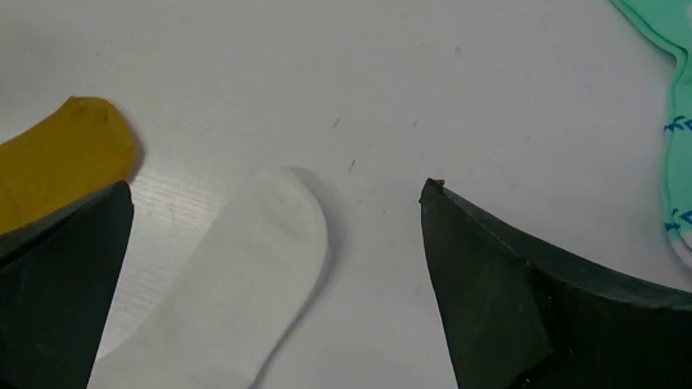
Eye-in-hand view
For a grab at the centre of this view, which way should the robot correct to get the plain white fabric sock at pixel (x=171, y=385), right or left? Return JSON.
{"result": "left"}
Suppose a robot drags the plain white fabric sock at pixel (x=171, y=385) a little to the left. Relative to the image, is that away from the centre or toward the centre? Return JSON.
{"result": "away from the centre"}
Hand placement for shoving the yellow sock at pixel (x=80, y=150) away from the gripper: left or right side of it, from the camera's view? Return JSON.
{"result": "right"}
